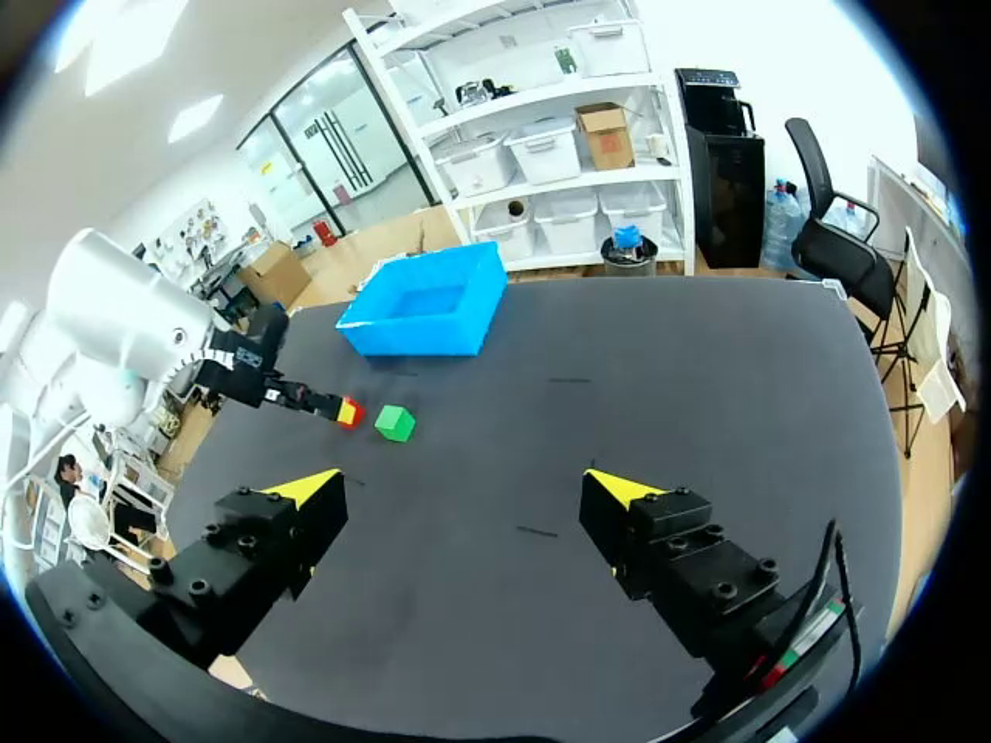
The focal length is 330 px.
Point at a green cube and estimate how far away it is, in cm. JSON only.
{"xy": [395, 420], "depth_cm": 35.4}
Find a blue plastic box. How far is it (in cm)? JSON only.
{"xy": [428, 305], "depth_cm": 53.9}
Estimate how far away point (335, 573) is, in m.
0.27
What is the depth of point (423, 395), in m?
0.41
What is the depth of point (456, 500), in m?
0.29
